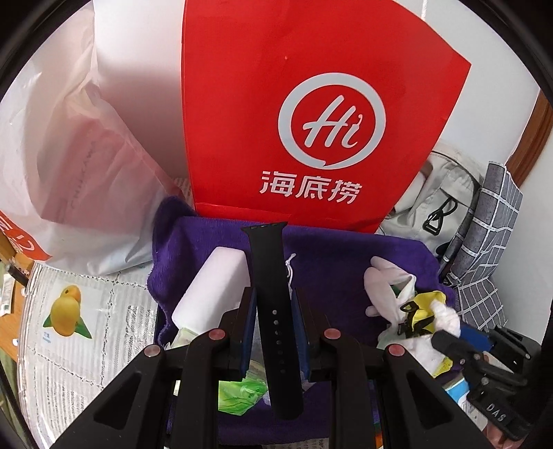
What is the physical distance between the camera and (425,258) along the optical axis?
242 mm

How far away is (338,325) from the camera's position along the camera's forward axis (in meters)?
0.206

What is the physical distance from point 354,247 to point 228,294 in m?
0.164

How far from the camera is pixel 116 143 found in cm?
12.2

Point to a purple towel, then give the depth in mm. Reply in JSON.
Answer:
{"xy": [332, 256], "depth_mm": 248}

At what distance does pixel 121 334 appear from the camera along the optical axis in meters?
0.158

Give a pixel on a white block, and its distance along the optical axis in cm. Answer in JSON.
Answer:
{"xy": [211, 287], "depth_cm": 15.1}

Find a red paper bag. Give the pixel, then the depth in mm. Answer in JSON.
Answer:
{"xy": [311, 114], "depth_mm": 130}

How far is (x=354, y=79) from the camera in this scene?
106mm

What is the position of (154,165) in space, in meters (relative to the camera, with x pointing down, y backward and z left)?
(-0.073, -0.175, 0.116)

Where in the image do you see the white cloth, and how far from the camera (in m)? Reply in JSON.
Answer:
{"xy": [446, 314], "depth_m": 0.135}

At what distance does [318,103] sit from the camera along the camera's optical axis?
12.3cm

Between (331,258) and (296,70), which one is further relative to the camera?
(331,258)

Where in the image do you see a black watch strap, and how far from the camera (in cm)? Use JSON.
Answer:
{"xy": [273, 297], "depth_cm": 12.4}

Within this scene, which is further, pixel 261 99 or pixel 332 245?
pixel 332 245

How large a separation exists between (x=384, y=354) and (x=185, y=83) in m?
0.187

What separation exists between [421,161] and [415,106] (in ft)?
0.211

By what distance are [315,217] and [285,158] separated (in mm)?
81

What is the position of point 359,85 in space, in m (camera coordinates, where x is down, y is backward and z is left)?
(-0.107, -0.109, -0.059)

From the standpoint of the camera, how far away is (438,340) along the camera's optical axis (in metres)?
0.123

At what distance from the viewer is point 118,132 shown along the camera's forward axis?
0.123m

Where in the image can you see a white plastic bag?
(76, 166)

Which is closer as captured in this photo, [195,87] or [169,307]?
[195,87]
